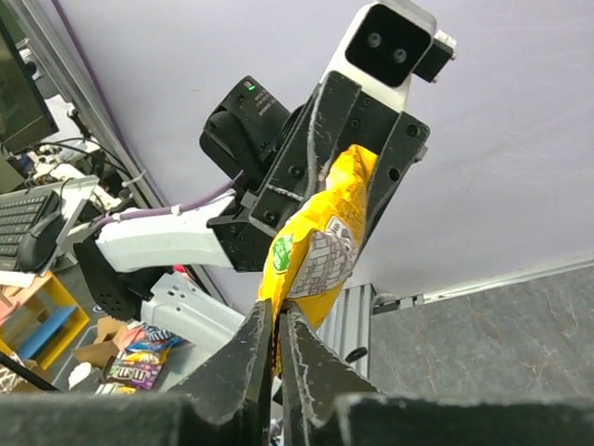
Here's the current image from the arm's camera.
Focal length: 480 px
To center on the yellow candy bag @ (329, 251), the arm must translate right.
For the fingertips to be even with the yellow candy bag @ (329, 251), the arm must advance 7mm.
